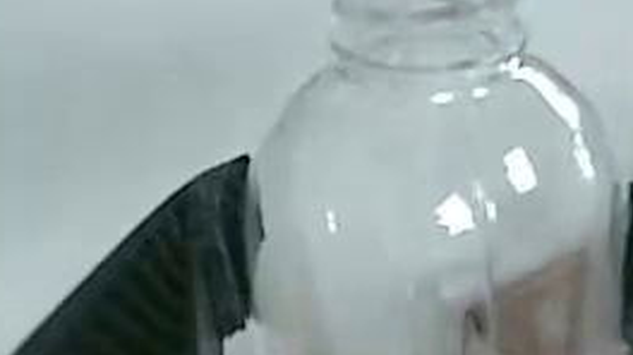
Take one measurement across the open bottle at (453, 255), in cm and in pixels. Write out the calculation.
Real size ≈ 4.3 cm
Opposite edges: (257, 255), (619, 255)
Apparent size = 619 - 257 = 362 px
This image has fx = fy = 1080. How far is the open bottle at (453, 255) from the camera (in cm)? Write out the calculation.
Depth = focal length * real size / apparent size = 1080 * 4.3 / 362 = 12.8 cm
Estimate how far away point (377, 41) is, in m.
0.123
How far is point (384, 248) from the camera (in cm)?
12.0
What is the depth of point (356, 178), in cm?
12.2
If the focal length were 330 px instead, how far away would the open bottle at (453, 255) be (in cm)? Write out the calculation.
Depth = focal length * real size / apparent size = 330 * 4.3 / 362 = 3.9 cm
